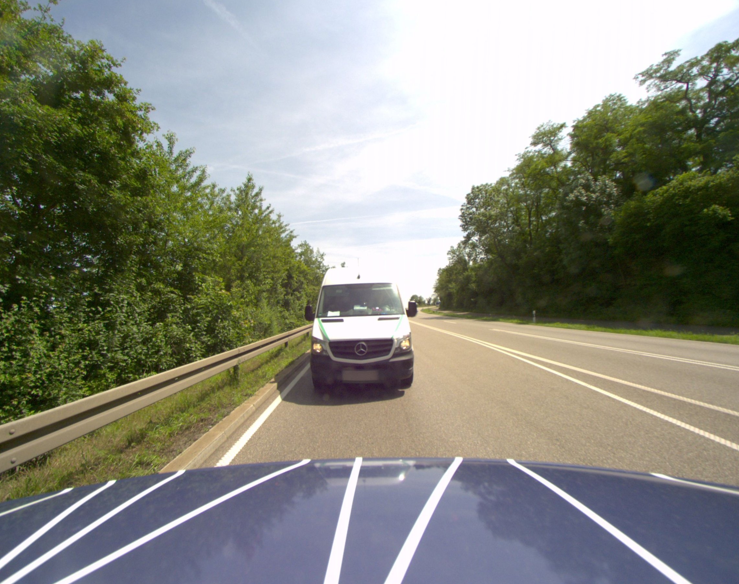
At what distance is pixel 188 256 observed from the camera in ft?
31.6

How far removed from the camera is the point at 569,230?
2805cm

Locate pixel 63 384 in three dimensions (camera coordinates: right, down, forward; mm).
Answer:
(-4925, 1491, 4492)

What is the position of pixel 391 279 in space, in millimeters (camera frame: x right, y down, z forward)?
(498, -282, 7052)

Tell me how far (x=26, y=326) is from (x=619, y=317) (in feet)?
99.7

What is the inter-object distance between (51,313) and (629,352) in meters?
14.6

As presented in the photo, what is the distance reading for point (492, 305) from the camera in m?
48.7

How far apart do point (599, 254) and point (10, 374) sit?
31455 millimetres

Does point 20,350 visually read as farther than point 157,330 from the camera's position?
No

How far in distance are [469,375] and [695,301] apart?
20.7 metres

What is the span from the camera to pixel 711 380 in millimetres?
6123

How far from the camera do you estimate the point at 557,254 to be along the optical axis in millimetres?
30932

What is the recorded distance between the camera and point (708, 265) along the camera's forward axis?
17.8m

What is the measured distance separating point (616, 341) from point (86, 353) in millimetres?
16712

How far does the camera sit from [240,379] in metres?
5.74

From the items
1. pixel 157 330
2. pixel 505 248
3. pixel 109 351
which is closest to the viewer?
pixel 109 351

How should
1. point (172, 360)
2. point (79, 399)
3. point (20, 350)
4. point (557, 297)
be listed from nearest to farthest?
point (20, 350) < point (79, 399) < point (172, 360) < point (557, 297)

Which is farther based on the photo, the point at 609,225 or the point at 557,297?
the point at 557,297

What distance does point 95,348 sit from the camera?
5047 mm

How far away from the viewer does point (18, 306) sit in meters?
4.23

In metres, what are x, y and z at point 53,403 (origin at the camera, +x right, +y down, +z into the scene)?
(-4.79, 1.69, 4.21)

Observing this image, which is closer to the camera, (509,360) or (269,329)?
(509,360)

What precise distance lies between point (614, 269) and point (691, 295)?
23.7 ft
